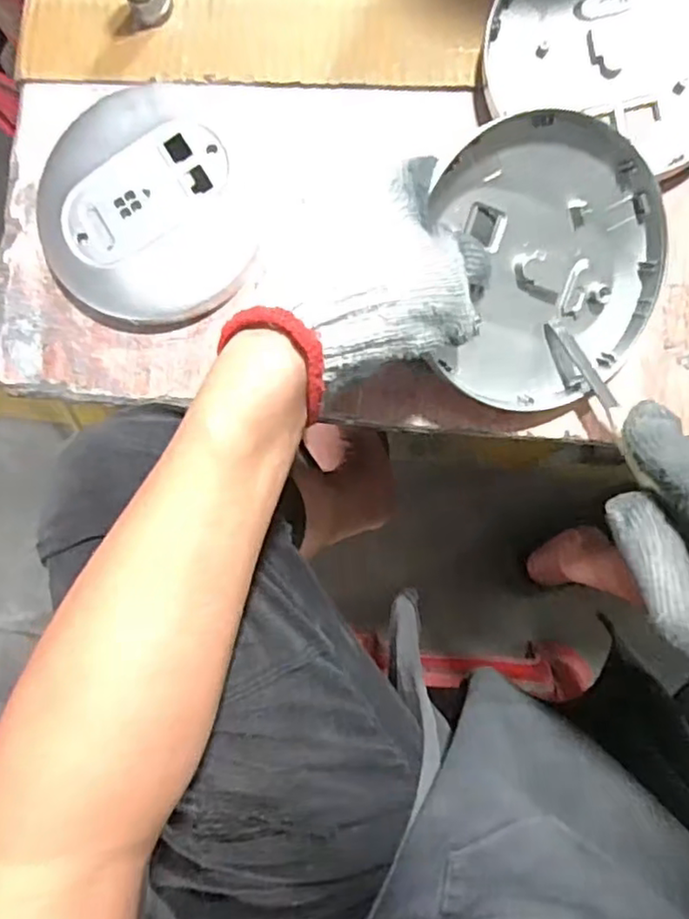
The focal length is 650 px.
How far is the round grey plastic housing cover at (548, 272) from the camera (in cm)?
32.5
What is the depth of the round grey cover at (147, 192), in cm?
37.1
